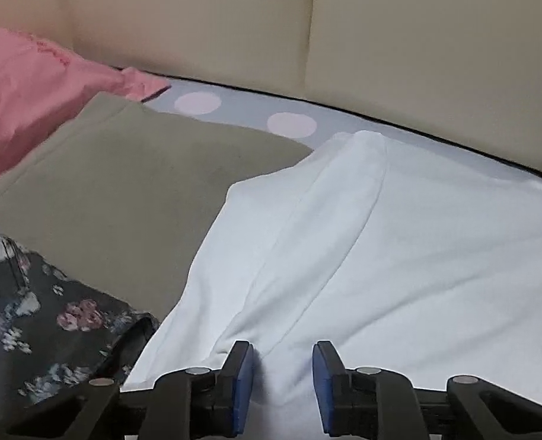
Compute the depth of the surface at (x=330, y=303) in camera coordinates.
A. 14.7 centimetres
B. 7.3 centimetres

A. 14.7 centimetres

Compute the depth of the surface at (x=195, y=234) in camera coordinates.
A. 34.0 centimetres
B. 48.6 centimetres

A. 34.0 centimetres

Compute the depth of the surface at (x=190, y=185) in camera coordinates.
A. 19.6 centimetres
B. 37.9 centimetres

B. 37.9 centimetres

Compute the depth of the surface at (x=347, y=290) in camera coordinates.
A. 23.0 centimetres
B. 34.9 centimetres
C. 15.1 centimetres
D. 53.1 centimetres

C. 15.1 centimetres

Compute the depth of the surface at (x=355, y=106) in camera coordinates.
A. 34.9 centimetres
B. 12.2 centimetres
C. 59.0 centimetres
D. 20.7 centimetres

C. 59.0 centimetres

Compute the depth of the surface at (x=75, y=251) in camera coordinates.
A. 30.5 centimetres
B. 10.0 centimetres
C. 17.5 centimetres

A. 30.5 centimetres

